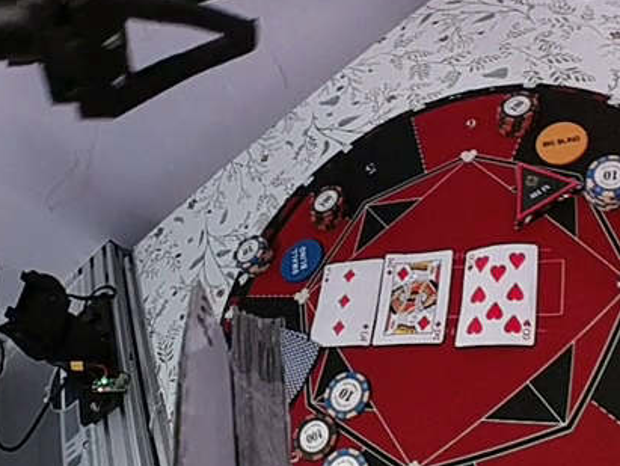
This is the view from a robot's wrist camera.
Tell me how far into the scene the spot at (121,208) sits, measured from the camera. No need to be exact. Roughly 76 centimetres from the viewpoint.
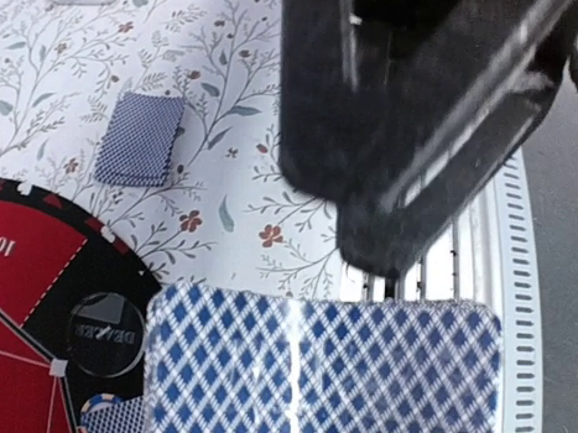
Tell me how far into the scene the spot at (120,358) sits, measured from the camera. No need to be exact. Roughly 26 centimetres from the viewpoint.
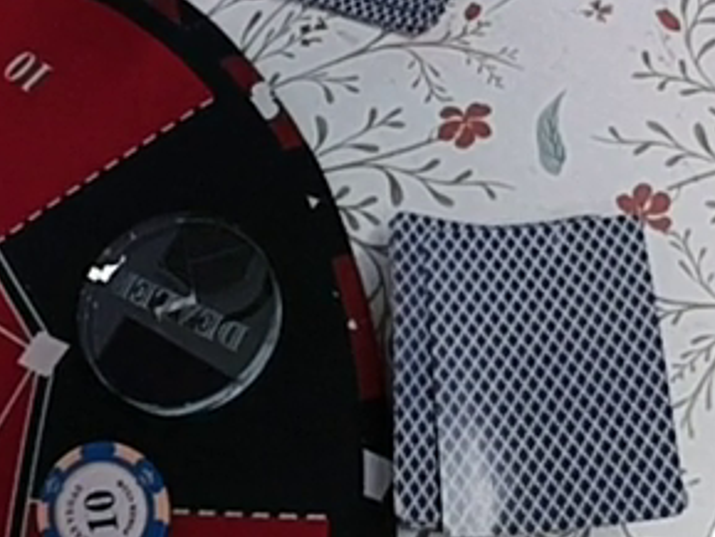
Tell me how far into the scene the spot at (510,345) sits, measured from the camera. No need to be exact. Roughly 22 centimetres from the viewpoint.
